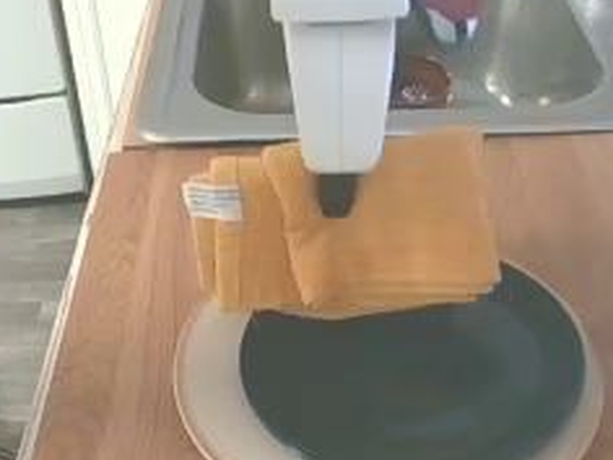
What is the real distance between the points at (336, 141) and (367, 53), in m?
0.046
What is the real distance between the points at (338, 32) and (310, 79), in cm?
2.5
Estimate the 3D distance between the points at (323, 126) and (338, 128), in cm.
0.7
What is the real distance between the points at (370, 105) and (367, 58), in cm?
2.3
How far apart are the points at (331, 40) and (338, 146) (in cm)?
5.3
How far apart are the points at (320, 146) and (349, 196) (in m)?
0.136
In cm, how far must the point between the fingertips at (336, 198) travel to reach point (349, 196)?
1.9
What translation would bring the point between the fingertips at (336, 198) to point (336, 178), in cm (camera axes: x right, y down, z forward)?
-0.4, -1.4, -2.8
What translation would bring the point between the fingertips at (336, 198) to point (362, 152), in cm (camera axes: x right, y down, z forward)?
-1.1, -3.2, -14.6
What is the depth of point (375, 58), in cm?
46.3
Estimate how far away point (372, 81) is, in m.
0.466
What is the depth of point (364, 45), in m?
0.464
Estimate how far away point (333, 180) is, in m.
0.603
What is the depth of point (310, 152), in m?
0.487
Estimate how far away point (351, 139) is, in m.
0.480
